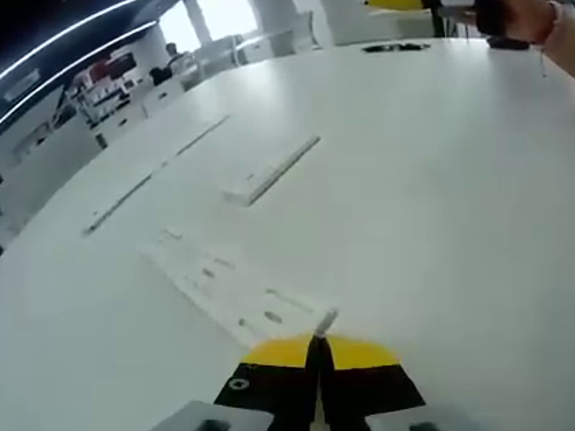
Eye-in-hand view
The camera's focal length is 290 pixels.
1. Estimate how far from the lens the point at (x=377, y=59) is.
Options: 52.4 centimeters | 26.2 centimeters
52.4 centimeters
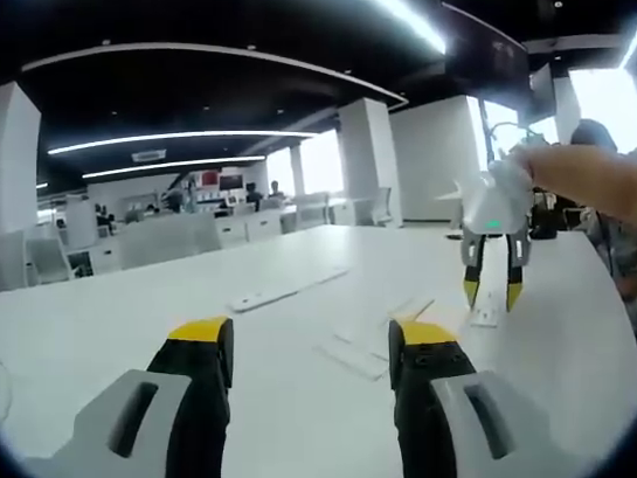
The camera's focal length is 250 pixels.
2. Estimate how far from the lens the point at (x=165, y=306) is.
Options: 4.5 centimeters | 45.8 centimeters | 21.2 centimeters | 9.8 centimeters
45.8 centimeters
